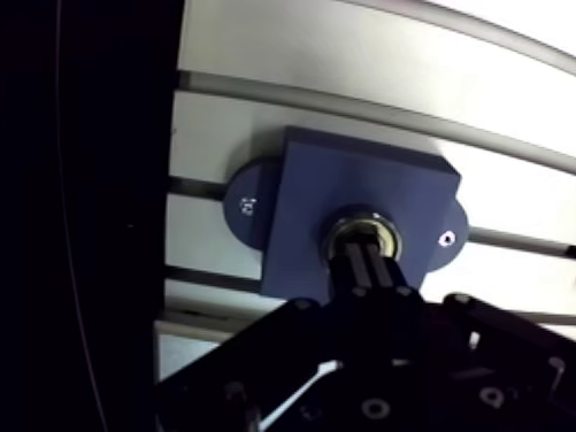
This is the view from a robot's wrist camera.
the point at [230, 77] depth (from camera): 19 cm.
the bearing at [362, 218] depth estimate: 18 cm.
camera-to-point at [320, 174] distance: 18 cm.
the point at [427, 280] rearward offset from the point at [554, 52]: 5 cm.
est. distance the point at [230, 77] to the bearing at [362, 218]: 8 cm.
